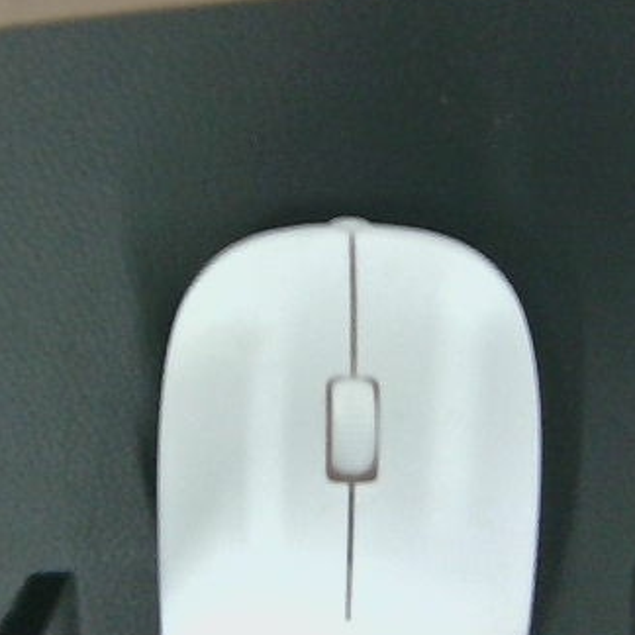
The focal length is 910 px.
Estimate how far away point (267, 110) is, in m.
0.140
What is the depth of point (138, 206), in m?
0.145
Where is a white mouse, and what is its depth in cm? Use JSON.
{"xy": [349, 463], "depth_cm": 14.5}
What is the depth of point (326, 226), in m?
0.144
